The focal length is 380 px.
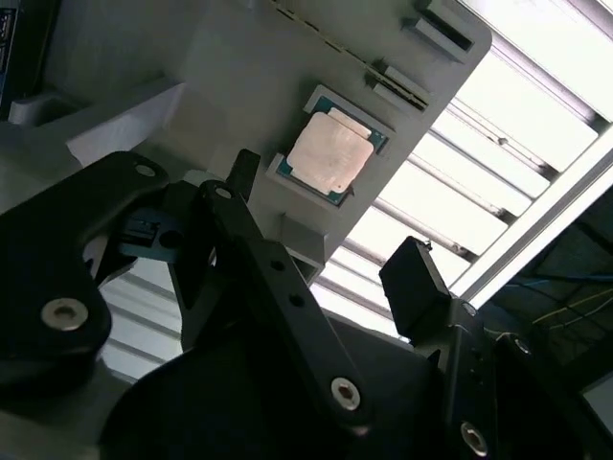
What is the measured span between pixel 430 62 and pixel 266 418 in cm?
21.5

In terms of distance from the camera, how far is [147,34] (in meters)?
0.21

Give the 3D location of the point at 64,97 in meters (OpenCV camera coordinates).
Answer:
(-0.146, -0.079, 0.227)

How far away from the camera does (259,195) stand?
0.858 feet

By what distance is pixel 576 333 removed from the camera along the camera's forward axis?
1.42 m

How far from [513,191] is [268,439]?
0.26 meters

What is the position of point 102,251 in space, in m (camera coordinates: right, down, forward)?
(-0.045, 0.005, 0.083)

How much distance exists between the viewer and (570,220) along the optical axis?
0.899 feet

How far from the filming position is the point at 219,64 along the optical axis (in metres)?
0.22

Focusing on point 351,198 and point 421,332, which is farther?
point 351,198

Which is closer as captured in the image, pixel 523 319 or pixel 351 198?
pixel 351 198

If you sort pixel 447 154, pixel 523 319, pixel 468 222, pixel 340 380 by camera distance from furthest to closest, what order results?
pixel 523 319 → pixel 468 222 → pixel 447 154 → pixel 340 380

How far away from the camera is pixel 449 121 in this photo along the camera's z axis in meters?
0.24

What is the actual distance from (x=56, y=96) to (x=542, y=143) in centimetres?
30.7

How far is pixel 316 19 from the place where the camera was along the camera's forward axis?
20.8cm

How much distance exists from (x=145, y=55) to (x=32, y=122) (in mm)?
74

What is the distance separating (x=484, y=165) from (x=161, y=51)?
0.712 feet

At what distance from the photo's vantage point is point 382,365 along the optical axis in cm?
8.2

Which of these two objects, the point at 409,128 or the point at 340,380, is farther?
the point at 409,128

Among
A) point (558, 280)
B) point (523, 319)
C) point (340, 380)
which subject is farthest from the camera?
point (523, 319)

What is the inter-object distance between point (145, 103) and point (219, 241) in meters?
0.12

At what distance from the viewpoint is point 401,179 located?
0.26m

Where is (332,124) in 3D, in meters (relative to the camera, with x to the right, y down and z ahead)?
(0.016, -0.061, 0.222)
